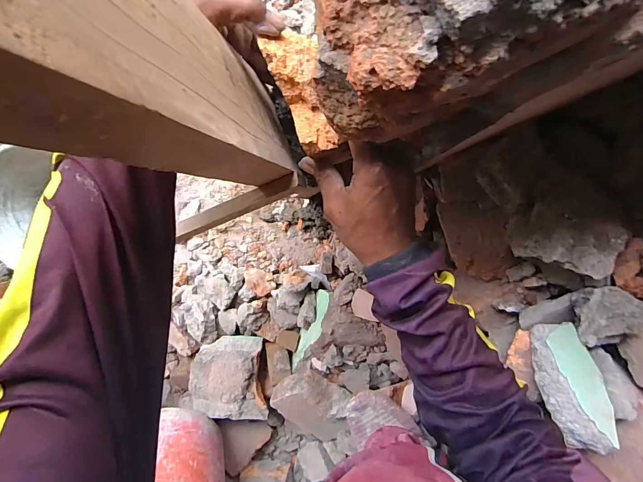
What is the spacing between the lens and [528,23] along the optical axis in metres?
0.150

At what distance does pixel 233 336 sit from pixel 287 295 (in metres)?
0.155

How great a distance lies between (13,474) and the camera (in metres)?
0.177

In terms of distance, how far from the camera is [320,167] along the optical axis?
33.0cm

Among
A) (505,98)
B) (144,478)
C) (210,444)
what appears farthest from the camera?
(210,444)

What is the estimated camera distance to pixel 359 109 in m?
0.228

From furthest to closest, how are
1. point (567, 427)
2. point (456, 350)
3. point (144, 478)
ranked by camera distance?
1. point (567, 427)
2. point (456, 350)
3. point (144, 478)

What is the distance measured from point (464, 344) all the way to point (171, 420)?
57.4 centimetres

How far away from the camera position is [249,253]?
771 millimetres

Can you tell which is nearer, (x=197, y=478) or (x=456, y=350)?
(x=456, y=350)

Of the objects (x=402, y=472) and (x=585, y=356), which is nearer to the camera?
(x=402, y=472)

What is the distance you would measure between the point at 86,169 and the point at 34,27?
0.173 m

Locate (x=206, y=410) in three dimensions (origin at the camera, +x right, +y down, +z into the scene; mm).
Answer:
(-228, 337, 710)

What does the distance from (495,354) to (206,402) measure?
0.602 metres

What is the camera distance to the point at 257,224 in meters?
0.790

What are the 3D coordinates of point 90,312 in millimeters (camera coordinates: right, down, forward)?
(-141, 44, 218)

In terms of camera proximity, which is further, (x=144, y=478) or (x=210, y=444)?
(x=210, y=444)

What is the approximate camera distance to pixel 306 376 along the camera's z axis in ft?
2.113

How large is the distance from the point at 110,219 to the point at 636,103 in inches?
18.69

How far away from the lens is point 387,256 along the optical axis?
0.295m

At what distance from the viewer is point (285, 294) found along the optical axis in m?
0.708

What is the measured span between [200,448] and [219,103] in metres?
0.629

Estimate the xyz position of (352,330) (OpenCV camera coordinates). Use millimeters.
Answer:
(54, 157, 624)
